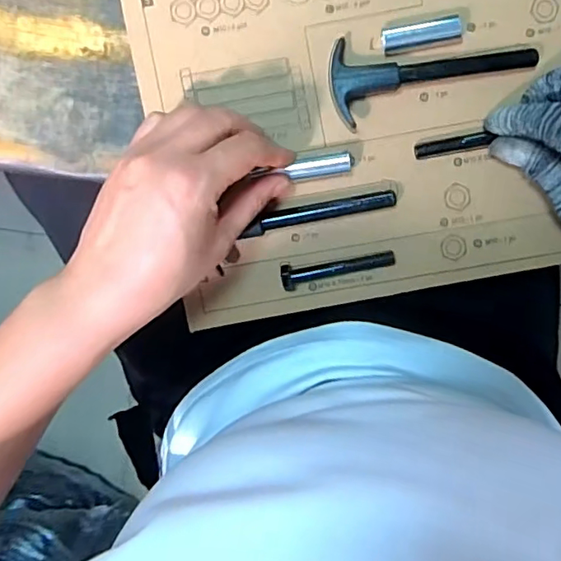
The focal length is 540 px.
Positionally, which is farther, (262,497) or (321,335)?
(321,335)

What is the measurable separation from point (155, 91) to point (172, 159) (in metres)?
0.095

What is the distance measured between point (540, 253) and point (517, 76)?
0.385 ft

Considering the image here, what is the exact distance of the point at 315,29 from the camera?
1.099 feet

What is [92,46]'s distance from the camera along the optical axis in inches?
14.14

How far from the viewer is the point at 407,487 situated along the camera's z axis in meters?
0.238

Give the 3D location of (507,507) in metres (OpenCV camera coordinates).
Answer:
(0.094, 0.092, 0.225)

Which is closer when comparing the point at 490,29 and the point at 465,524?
the point at 465,524

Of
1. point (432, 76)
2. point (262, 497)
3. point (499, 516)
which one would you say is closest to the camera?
point (499, 516)

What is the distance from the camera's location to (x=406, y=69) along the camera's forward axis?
0.331 meters

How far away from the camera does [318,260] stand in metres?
0.367

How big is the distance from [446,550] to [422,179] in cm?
21.6

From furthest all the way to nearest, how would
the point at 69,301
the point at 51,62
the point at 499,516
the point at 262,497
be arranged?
the point at 51,62
the point at 69,301
the point at 262,497
the point at 499,516

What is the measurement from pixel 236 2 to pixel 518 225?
0.237 meters

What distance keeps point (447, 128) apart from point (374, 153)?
0.167 feet

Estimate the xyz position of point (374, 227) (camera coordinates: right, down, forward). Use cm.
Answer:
(6.4, -3.7, 35.7)

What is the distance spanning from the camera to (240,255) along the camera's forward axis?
372mm

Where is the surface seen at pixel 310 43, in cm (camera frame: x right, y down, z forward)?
(1.9, -15.6, 33.7)

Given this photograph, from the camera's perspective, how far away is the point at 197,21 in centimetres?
34.3

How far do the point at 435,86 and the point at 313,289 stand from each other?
15.8 cm

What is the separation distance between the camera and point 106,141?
14.68 inches

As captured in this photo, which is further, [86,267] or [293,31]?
[293,31]

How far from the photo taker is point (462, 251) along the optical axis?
350 mm
